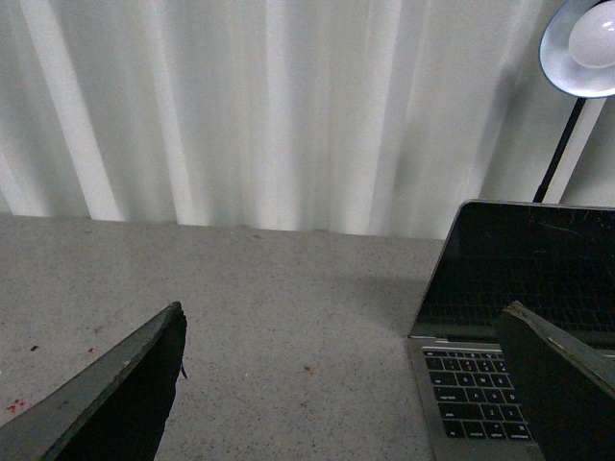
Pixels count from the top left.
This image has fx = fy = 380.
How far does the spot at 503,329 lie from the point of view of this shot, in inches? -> The depth is 3.9 in.
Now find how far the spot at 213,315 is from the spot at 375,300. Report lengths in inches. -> About 8.4 in apart.
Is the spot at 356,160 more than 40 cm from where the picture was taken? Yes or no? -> yes
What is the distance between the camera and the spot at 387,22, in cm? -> The depth is 47.8 cm.
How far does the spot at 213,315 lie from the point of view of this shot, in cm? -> The spot at 213,315 sits about 47.8 cm away.
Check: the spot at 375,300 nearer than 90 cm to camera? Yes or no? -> yes
